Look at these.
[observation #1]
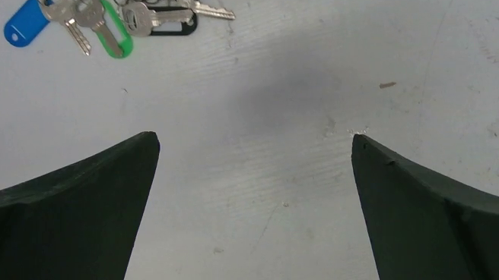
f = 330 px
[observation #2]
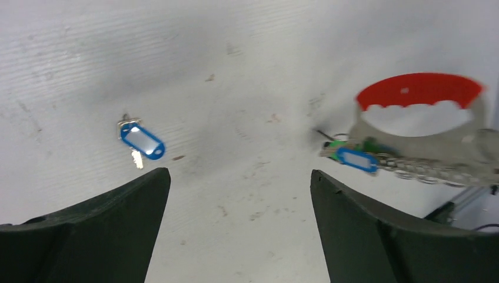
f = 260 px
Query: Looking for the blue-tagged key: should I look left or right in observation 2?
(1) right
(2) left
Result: 1
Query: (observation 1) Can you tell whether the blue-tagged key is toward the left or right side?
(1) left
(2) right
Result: 1
